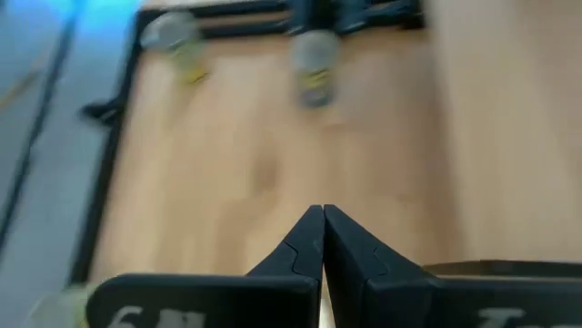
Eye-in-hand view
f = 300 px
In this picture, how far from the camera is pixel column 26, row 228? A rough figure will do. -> 55 in.
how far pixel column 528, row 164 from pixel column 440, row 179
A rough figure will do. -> 6 in.
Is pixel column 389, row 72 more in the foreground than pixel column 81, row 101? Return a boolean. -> True
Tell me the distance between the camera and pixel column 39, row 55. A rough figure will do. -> 72 in.
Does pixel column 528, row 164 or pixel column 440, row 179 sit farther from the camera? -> Pixel column 440, row 179.
